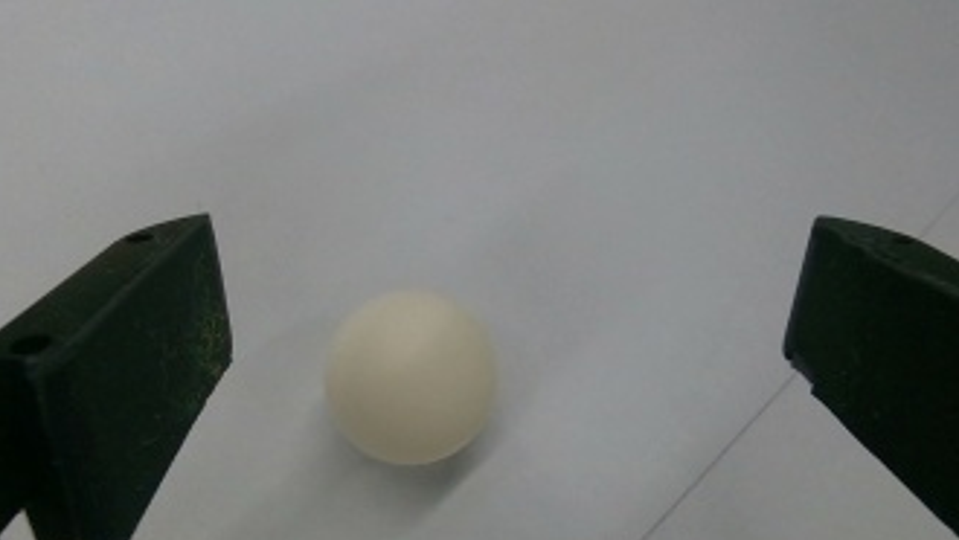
**What does the white ball measure across (millimeters)? Reply in plain English.**
The breadth of the white ball is about 37mm.

**I want to know how far the white ball is from the camera. I need it in millimeters. Reply in plain English.**
The white ball sits 131mm from the camera.

